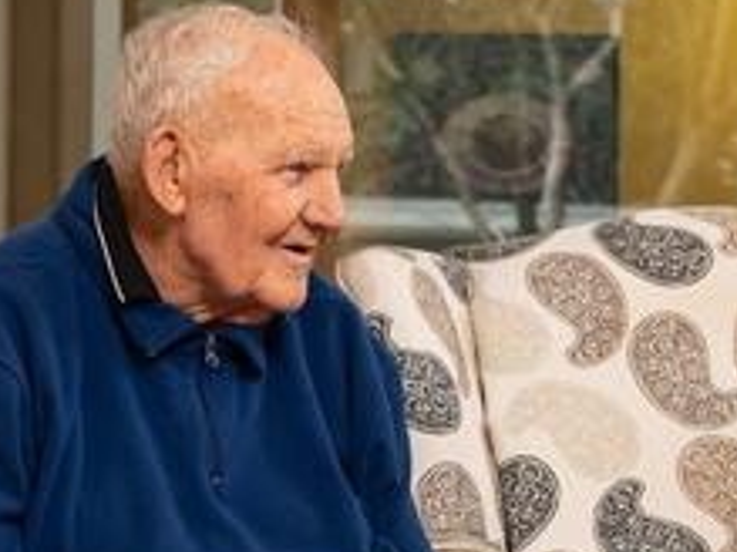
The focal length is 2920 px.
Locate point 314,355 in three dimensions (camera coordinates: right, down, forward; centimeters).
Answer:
(-5, 8, 294)

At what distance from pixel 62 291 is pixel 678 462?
3.24ft

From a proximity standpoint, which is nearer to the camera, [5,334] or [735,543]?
[5,334]

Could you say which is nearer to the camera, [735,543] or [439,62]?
[735,543]

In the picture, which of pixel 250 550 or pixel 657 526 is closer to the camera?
pixel 250 550

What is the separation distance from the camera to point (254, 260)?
278cm

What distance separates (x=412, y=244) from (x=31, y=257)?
1847 millimetres

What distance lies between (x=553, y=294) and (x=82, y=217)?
0.89m

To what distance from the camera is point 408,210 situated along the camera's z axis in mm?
4595

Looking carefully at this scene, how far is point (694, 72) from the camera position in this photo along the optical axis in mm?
4497

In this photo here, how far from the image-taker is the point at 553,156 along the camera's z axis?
14.9 ft

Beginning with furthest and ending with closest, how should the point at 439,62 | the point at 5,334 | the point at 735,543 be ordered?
1. the point at 439,62
2. the point at 735,543
3. the point at 5,334

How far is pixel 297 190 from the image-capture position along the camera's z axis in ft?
9.20

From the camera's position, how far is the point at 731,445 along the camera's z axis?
3.47 m

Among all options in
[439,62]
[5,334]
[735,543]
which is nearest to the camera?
[5,334]

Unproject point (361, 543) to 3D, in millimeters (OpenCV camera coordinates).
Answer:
(-7, 262, 2852)

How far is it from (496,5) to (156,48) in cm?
173

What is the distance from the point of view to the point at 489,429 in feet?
11.4

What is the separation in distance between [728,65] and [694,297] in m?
0.99

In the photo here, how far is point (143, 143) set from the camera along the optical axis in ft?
9.23

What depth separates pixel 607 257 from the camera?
142 inches

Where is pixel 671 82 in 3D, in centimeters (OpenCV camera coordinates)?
(46, -30, 450)

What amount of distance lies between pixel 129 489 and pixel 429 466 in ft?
2.35
